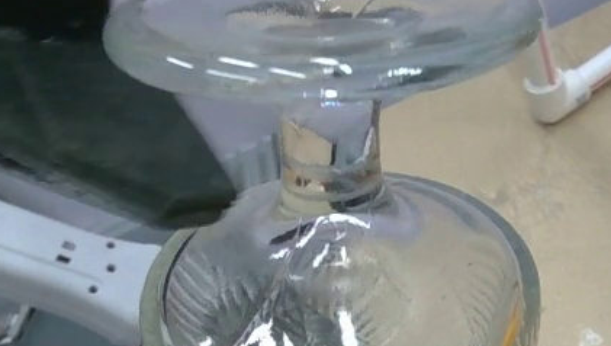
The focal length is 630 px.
I'd like the distance from the camera to point column 97, row 256. Answer in a sentence. -> I'd say 43.0 centimetres.
Determine the additional camera distance of point column 116, row 189 over point column 423, row 336. Answer in a sentence. -> That's about 3.1 centimetres.
What's the range from the camera to point column 588, row 240? Tell me briefly. -> Roughly 47.7 centimetres.
Point column 576, row 122 is how far from the camera? Answer in a sentence. -> I'd estimate 55.6 centimetres.
